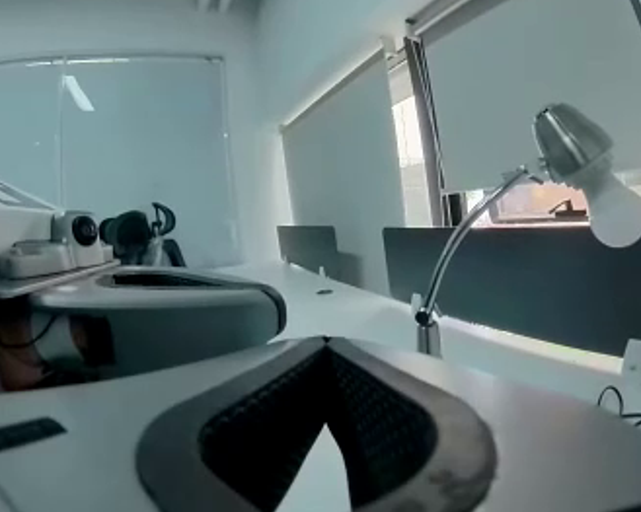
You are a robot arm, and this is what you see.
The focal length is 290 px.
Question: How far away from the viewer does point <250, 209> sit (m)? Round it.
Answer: 2.17 meters

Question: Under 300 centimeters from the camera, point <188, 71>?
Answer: Yes

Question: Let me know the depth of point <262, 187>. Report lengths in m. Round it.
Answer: 2.19 meters

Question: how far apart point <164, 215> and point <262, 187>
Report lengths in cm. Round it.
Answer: 87 centimeters

